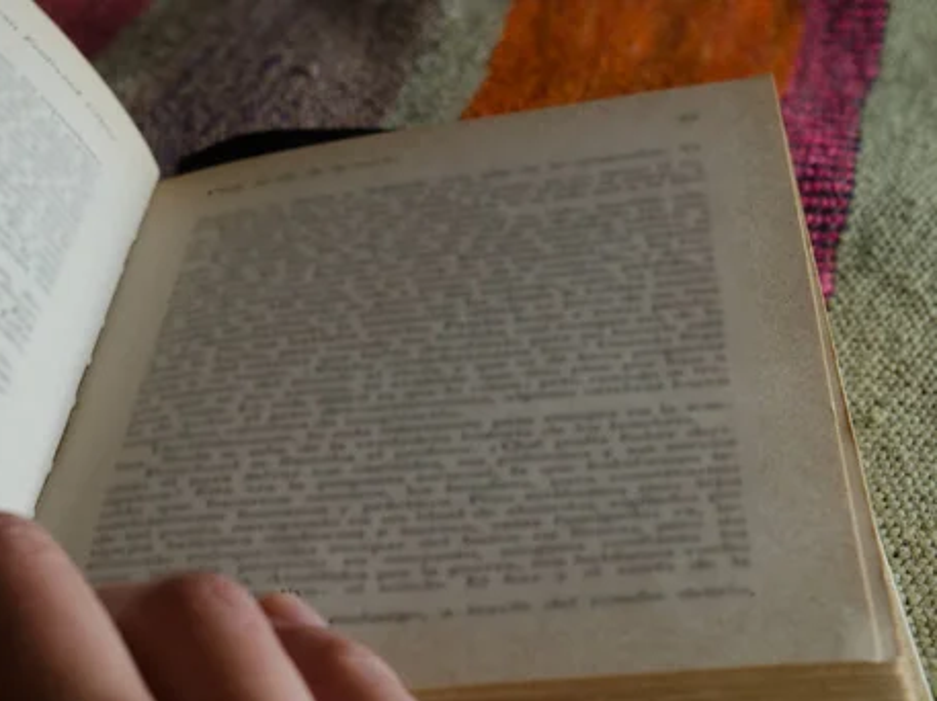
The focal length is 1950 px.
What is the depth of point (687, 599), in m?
0.25
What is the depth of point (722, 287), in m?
0.29
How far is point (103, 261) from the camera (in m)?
0.33
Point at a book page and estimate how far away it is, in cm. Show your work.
Location: (491, 394)
Opposite edges: (91, 376), (835, 419)
Apparent size = √((835 − 91)² + (419 − 376)²) = 745 px
True size ≈ 10.8 cm
Distance from the camera = focal length × true size / apparent size = 1950 × 10.8 / 745 = 28.3 cm
